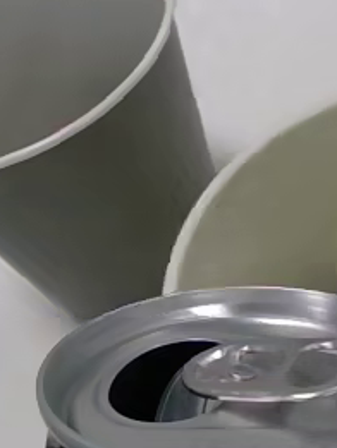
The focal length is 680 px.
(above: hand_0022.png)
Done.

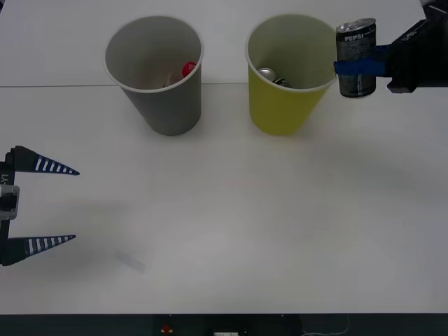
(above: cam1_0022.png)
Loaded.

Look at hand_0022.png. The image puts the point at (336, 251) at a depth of 370 millimeters.
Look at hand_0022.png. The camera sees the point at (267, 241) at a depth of 337 millimeters.
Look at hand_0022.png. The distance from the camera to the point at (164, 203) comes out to 443 millimeters.
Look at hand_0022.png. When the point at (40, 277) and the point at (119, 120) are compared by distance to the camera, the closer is the point at (119, 120).
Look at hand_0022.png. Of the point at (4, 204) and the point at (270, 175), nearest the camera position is the point at (270, 175).
